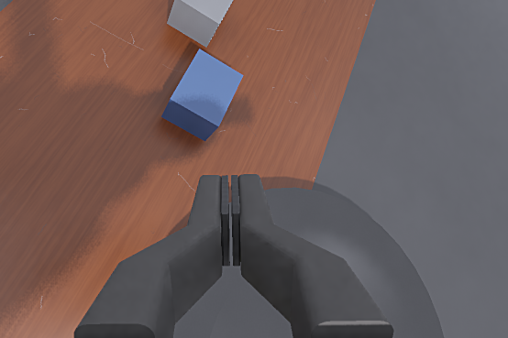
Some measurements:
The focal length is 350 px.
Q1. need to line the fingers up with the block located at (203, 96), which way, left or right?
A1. Left, I think.

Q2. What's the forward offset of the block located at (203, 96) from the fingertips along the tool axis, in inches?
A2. The block located at (203, 96) is 5 inches ahead.

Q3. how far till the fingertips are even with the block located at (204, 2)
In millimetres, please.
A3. The block located at (204, 2): 169 millimetres.

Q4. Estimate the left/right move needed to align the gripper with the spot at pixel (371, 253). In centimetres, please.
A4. Estimate: 11 centimetres right.

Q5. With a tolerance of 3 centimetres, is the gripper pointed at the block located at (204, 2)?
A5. No

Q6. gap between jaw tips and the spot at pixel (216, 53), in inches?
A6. The spot at pixel (216, 53) is 7 inches away.

